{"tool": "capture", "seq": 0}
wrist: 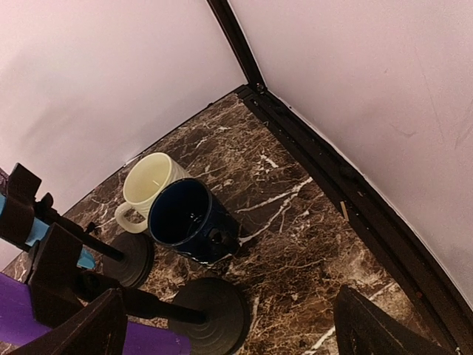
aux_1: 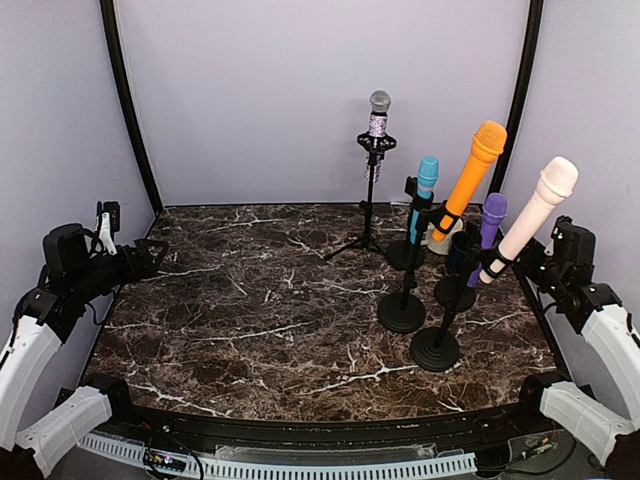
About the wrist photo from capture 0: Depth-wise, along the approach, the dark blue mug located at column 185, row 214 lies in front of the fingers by 22.3 cm.
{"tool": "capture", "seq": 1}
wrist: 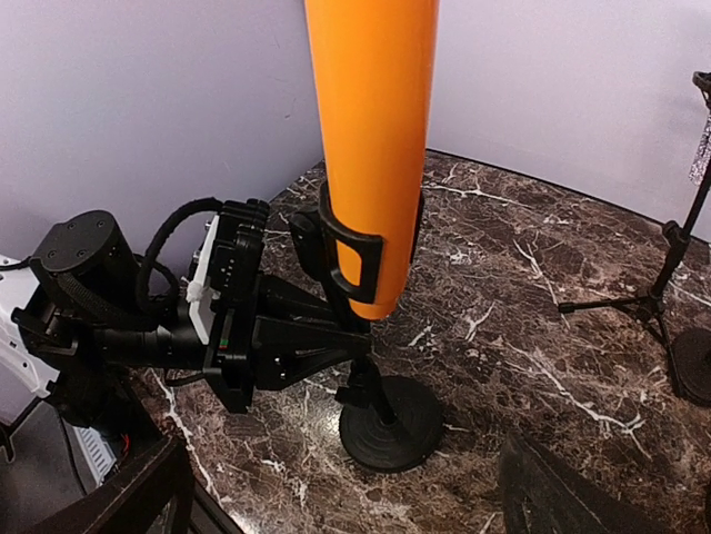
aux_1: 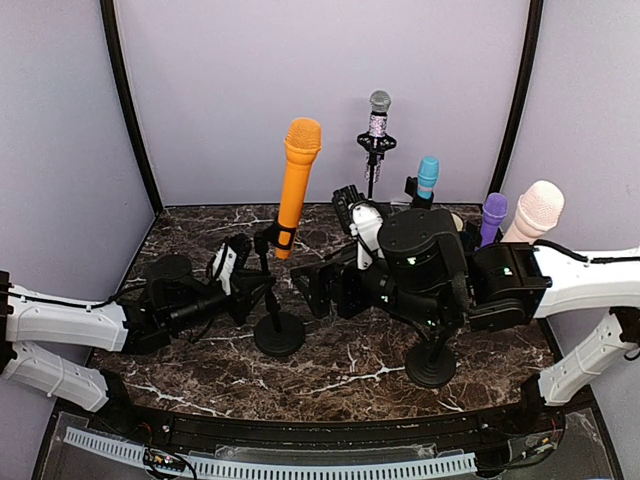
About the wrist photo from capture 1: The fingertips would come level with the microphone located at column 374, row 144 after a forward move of 4.4 cm.
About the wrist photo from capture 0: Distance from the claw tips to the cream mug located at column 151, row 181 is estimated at 32.4 cm.
